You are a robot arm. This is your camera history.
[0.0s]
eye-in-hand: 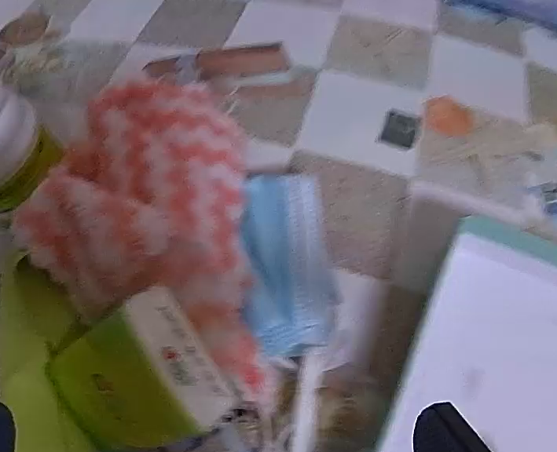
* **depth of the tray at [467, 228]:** 0.208 meters
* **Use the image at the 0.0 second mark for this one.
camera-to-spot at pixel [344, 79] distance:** 0.289 meters
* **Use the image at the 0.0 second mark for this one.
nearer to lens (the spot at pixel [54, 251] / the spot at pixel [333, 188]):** the spot at pixel [54, 251]
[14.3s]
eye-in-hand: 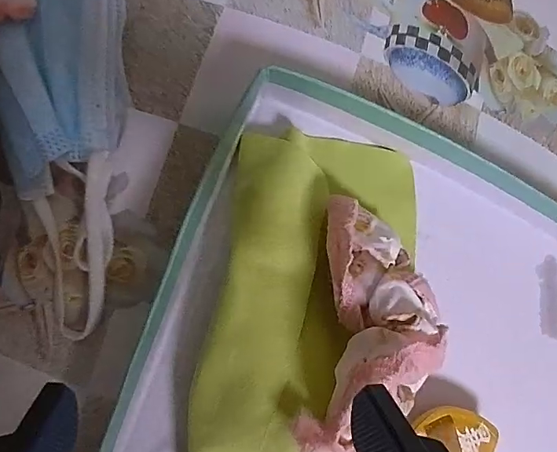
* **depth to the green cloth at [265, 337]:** 0.175 meters
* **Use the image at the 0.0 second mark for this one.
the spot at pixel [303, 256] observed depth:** 0.216 meters
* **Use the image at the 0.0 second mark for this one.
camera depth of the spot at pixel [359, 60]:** 0.297 meters
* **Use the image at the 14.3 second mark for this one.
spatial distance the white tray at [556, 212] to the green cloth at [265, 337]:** 0.148 meters
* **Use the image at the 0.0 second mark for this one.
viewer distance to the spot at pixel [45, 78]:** 0.311 meters
